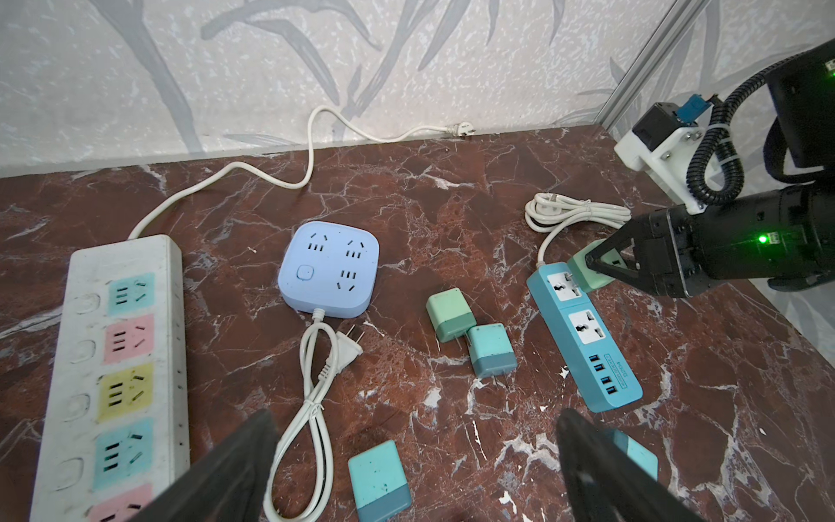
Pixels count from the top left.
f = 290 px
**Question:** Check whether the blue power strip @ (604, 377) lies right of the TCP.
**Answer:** Yes.

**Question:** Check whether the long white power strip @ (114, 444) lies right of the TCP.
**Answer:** No.

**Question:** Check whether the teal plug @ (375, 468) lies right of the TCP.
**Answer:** No.

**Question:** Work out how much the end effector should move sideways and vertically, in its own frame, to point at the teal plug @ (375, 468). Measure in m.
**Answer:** To center the teal plug @ (375, 468) on the tool axis, the gripper moves 0.03 metres to the left and 0.16 metres down.

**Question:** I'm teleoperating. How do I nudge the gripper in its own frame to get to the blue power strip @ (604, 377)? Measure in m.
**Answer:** Measured from the fingertips in the gripper's frame, the blue power strip @ (604, 377) lies 0.20 metres to the right, 0.15 metres down and 0.16 metres forward.

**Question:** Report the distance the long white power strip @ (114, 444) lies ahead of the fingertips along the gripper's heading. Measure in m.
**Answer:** Looks like 0.08 metres.

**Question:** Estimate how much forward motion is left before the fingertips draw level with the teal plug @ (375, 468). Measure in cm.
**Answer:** Approximately 8 centimetres.

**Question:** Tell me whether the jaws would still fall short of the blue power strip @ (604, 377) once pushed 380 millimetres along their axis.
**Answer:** No.

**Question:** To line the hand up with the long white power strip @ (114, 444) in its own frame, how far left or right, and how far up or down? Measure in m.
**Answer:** Shift 0.22 metres to the left and 0.12 metres down.

